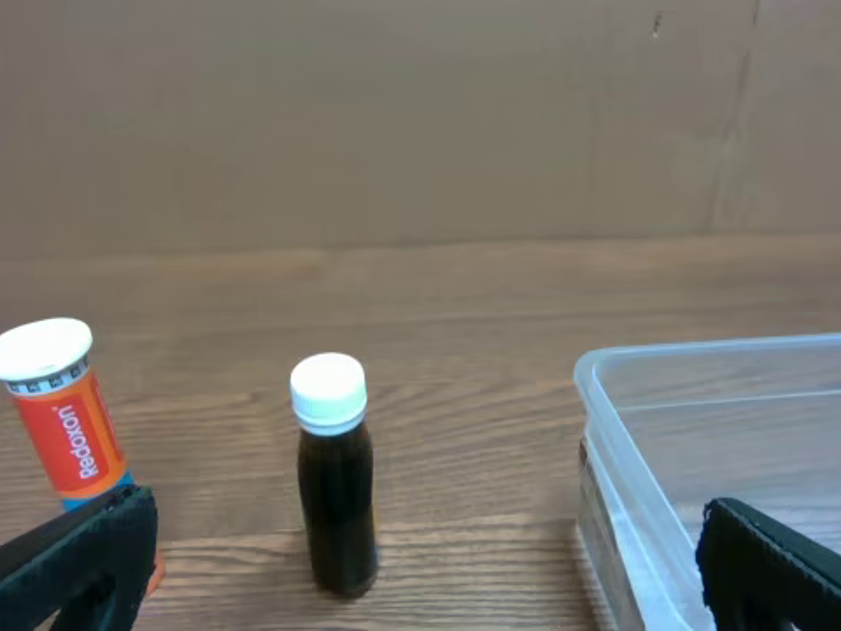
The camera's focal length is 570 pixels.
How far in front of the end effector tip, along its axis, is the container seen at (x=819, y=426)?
Depth-wise, along the approach, the container seen at (x=819, y=426) lies in front of the fingers by 0.172 meters.
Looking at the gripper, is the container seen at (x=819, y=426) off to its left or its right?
Compared with the jaws, the container seen at (x=819, y=426) is off to the right.
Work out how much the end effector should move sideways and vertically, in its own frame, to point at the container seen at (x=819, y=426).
The sideways and vertical offset from the gripper's axis to the container seen at (x=819, y=426) is 0.207 meters to the right and 0.111 meters down.
